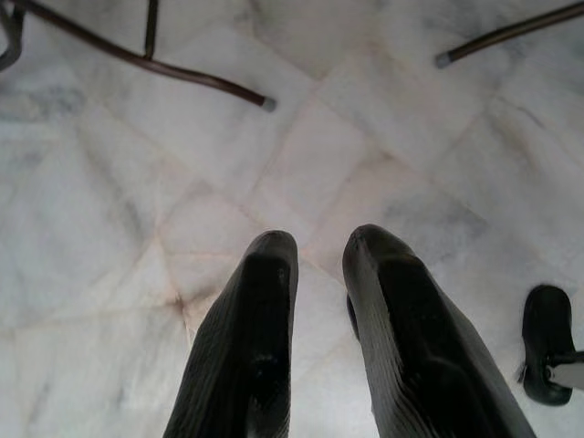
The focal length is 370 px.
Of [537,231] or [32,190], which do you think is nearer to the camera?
[537,231]

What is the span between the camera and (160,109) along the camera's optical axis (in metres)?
0.790

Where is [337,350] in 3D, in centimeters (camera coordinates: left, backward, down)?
(-7.6, -66.7, 23.8)

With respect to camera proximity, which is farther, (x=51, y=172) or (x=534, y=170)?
(x=51, y=172)

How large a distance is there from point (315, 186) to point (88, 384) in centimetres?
59.6

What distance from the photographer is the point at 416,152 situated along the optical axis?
696mm

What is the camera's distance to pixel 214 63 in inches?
31.12

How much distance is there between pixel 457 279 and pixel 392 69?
426mm

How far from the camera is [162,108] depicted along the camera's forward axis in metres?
0.789

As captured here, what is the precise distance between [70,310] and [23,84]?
21.17 inches

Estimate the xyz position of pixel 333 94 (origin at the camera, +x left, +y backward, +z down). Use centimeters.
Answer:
(-7.7, -73.4, -24.9)

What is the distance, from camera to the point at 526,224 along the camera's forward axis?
66.1 cm

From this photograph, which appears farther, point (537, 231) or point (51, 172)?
point (51, 172)

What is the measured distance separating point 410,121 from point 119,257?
2.096ft

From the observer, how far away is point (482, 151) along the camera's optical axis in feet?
2.246

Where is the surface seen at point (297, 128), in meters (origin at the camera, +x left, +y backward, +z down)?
(-0.004, -0.729, -0.180)

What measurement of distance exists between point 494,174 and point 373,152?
0.224 meters

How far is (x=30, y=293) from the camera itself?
2.563 ft

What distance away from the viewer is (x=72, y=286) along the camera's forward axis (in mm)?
762

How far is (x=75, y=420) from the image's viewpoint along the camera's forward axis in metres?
0.724

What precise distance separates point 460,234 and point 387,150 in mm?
205
